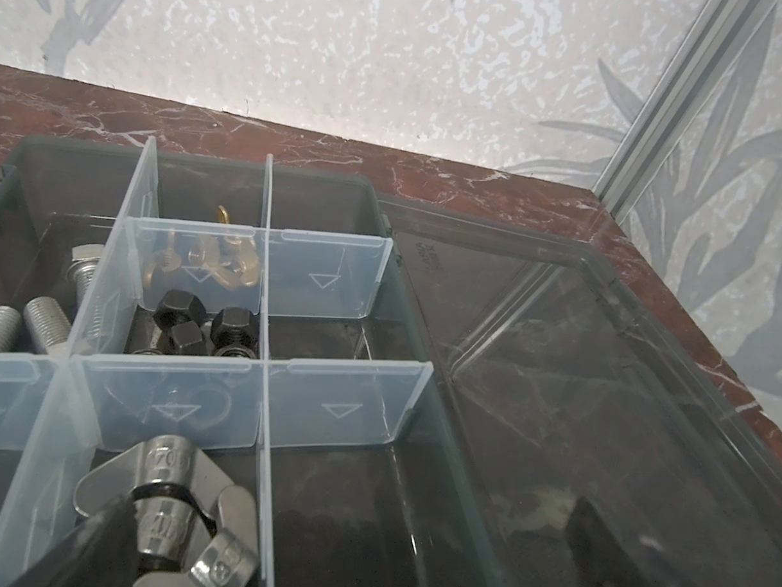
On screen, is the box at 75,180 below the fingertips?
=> no
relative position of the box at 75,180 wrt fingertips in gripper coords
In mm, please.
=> 161 mm to the left, 18 mm up, 180 mm forward
